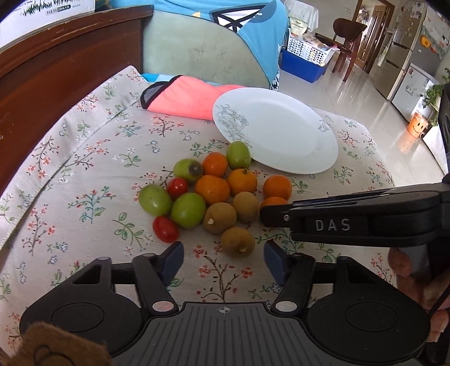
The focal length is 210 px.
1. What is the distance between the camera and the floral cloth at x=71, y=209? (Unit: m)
0.182 m
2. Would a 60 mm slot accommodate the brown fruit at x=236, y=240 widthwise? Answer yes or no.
yes
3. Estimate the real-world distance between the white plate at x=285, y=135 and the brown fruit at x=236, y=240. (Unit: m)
0.204 m
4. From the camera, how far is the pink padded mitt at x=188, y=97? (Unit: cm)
30.4 cm
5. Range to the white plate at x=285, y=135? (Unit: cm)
30.4 cm
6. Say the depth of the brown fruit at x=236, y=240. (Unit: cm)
16.8 cm
